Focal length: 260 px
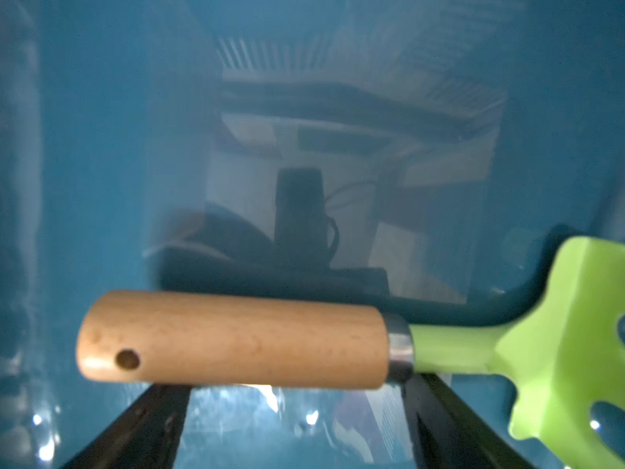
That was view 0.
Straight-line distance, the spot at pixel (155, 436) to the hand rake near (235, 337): four centimetres.
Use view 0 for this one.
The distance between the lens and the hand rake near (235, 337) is seven centimetres.
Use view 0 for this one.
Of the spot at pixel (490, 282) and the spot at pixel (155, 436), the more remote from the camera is the spot at pixel (490, 282).
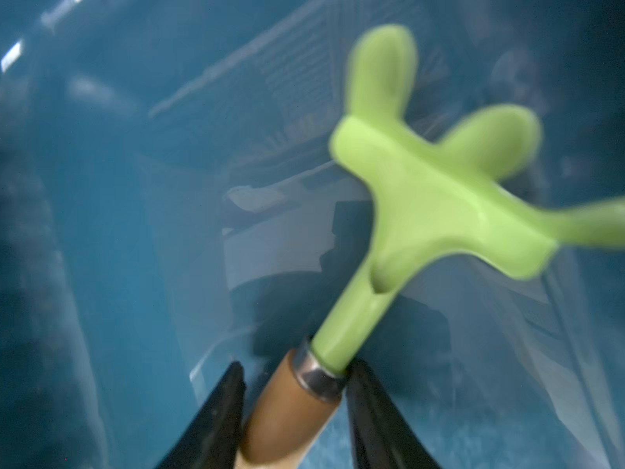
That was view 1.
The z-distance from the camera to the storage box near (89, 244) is eleven centimetres.
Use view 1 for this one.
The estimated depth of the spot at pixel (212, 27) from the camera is nine centimetres.
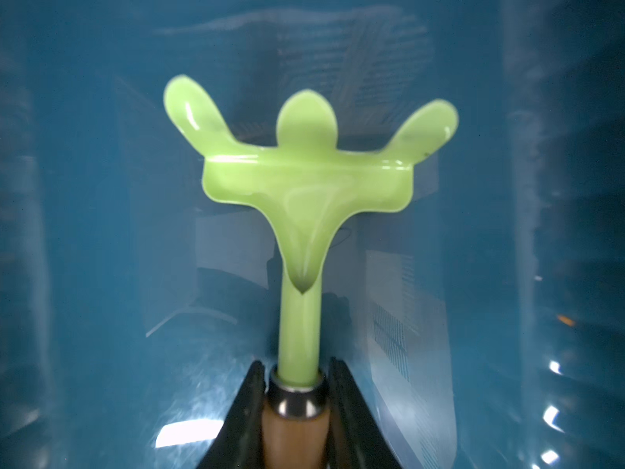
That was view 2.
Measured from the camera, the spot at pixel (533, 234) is ten centimetres away.
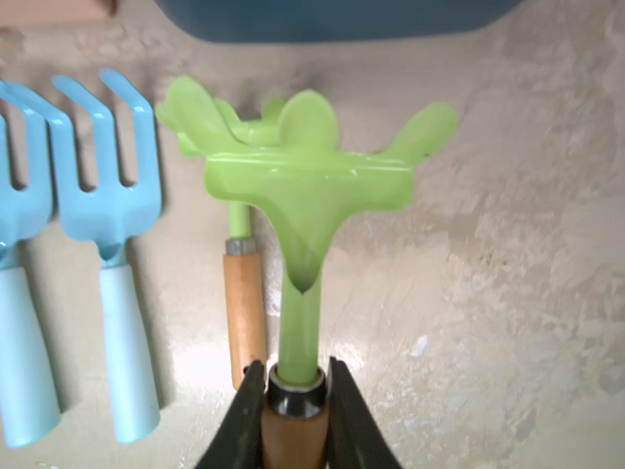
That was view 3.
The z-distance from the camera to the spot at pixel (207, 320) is eighteen centimetres.
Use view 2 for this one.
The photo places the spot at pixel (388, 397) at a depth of eleven centimetres.
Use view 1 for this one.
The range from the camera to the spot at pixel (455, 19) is eight centimetres.
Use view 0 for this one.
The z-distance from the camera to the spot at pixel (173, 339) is seven centimetres.
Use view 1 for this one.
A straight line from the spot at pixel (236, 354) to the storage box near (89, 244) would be eight centimetres long.
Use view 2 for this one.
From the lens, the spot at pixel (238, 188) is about eight centimetres away.
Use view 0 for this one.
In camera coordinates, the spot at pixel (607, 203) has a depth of ten centimetres.
